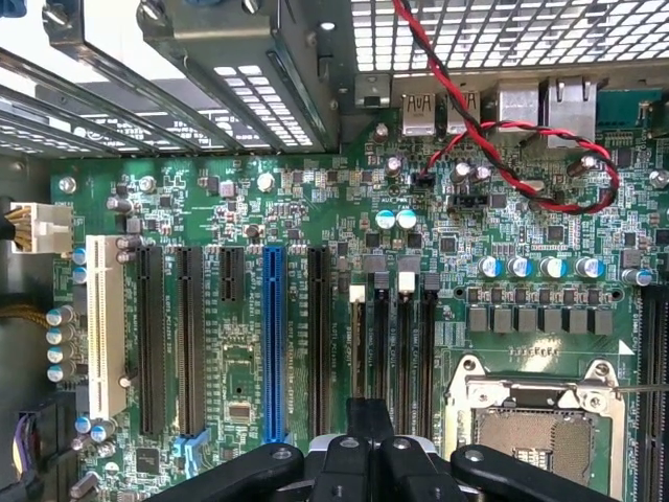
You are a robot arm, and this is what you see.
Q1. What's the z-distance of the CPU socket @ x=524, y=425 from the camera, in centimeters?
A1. 18.3

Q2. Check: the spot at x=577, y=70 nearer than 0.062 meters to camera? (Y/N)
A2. N

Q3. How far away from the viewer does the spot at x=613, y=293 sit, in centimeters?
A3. 17.8

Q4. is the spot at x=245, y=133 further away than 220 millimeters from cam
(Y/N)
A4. N

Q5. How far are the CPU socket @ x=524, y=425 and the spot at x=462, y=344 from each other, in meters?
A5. 0.045

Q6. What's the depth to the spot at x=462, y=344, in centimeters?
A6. 18.6

